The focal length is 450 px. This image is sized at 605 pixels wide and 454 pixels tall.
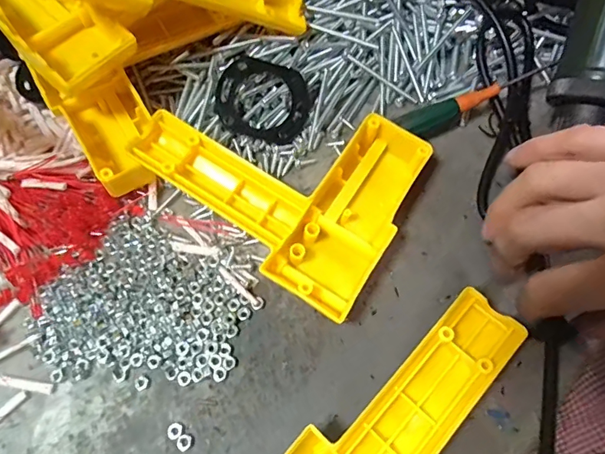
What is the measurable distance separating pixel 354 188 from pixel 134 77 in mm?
164

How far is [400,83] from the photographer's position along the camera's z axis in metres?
0.299

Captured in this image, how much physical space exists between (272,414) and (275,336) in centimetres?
3.8

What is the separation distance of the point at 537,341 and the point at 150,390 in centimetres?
19.7

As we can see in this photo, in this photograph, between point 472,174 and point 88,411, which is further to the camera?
point 472,174

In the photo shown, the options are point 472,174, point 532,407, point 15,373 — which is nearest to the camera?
point 532,407

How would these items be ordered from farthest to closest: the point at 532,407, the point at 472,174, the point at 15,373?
the point at 472,174, the point at 15,373, the point at 532,407

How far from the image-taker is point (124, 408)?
0.227 meters

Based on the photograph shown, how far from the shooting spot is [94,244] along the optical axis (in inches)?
10.49

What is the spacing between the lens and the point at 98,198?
26.7 cm

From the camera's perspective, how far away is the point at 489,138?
0.913ft

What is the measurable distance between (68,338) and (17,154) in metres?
0.128

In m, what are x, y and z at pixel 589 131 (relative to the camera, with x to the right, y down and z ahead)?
(0.128, -0.043, 0.201)

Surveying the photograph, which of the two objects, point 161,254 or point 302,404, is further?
point 161,254

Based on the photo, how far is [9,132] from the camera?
0.946 feet

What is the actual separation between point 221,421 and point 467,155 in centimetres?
20.7

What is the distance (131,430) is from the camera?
8.75 inches

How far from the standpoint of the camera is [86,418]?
8.91 inches

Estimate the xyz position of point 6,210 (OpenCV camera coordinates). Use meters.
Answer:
(-0.179, -0.010, 0.271)

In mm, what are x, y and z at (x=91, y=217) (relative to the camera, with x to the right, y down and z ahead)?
(-125, -5, 265)

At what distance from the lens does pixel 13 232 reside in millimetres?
263

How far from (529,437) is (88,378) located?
0.220m

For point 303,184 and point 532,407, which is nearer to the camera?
point 532,407
